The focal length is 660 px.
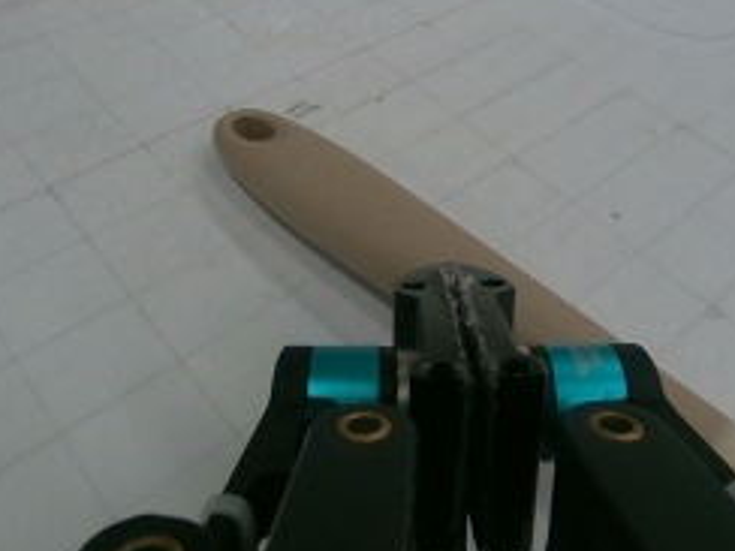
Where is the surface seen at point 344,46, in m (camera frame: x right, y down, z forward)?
(-0.007, -0.067, 0.194)

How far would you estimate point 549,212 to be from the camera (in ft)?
0.509

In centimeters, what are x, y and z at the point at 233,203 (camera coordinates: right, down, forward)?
(-3.1, -1.7, 15.2)

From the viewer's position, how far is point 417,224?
12.7cm

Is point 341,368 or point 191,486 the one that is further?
point 191,486

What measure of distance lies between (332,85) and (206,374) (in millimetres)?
94

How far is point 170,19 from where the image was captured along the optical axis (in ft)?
0.649

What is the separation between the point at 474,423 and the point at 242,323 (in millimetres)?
68

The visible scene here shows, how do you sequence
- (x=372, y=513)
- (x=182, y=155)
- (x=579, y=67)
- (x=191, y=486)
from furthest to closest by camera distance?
(x=579, y=67)
(x=182, y=155)
(x=191, y=486)
(x=372, y=513)

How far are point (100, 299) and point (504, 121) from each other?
110 mm

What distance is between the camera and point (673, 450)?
0.211 feet

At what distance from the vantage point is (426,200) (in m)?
0.156

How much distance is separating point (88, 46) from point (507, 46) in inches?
4.77

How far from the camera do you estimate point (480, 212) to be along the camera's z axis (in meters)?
0.154

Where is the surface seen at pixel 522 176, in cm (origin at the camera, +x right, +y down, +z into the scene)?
(3.8, -2.5, 16.3)

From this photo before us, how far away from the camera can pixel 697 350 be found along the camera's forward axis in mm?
133

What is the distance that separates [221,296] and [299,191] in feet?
0.094

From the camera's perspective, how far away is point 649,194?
0.528ft

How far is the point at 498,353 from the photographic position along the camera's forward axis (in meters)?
0.077

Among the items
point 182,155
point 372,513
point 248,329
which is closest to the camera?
point 372,513

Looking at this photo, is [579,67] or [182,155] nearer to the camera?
[182,155]

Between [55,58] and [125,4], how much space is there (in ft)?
0.103

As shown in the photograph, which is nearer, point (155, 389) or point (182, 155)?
point (155, 389)
